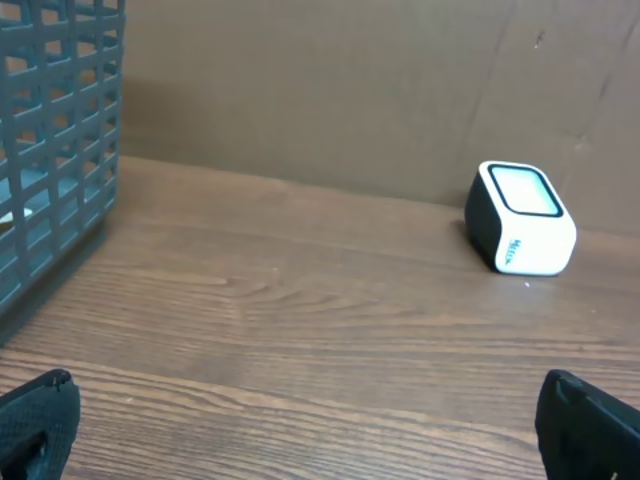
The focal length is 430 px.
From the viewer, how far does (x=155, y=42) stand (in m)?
0.568

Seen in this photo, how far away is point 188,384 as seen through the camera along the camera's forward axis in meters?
0.294

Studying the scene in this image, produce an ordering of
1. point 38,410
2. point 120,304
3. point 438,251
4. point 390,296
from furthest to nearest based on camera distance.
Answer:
point 438,251, point 390,296, point 120,304, point 38,410

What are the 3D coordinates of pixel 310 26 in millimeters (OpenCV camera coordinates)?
(-13, -269, 543)

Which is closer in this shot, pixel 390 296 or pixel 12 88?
pixel 12 88

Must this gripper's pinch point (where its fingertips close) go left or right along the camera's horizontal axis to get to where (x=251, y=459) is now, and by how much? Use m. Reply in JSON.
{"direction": "left", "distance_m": 0.036}

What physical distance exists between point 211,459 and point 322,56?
48.2 centimetres

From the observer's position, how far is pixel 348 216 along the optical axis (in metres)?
0.552

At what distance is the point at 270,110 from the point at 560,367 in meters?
0.455

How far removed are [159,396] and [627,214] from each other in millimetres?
660

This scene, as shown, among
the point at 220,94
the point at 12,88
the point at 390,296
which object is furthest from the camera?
the point at 220,94

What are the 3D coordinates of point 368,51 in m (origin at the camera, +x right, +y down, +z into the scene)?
(0.061, -0.239, 0.550)

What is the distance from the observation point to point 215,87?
0.589 m

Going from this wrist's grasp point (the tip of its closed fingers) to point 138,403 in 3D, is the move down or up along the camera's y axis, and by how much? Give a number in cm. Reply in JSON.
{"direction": "down", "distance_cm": 7.2}

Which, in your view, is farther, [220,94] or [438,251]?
[220,94]

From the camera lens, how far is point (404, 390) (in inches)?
12.65

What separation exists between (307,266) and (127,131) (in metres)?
0.380

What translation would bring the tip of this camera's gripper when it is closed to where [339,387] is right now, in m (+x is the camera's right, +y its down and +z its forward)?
(0.019, 0.072, 0.219)

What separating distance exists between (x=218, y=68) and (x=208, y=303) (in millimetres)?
355

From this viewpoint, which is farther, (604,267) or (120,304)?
(604,267)

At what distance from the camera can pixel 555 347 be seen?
394 millimetres

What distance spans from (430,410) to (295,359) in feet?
0.339

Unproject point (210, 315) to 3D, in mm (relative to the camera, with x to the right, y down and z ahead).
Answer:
(-92, 63, 357)

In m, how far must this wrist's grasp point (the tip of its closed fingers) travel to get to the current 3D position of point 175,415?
0.212

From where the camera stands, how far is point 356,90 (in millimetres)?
574

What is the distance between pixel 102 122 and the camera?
34.1 centimetres

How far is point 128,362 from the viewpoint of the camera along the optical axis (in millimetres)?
301
